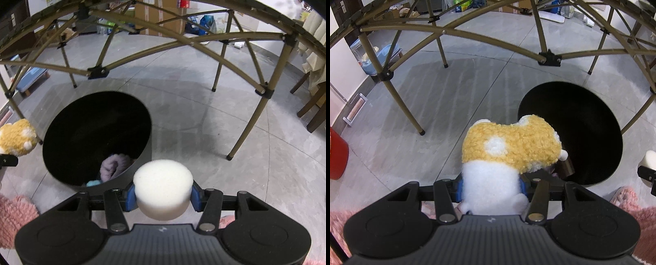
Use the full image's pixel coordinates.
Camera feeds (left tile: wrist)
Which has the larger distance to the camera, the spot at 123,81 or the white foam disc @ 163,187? spot at 123,81
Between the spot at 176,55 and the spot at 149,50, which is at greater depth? spot at 176,55
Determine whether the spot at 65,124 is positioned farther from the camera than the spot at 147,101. no
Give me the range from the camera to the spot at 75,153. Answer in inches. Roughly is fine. 14
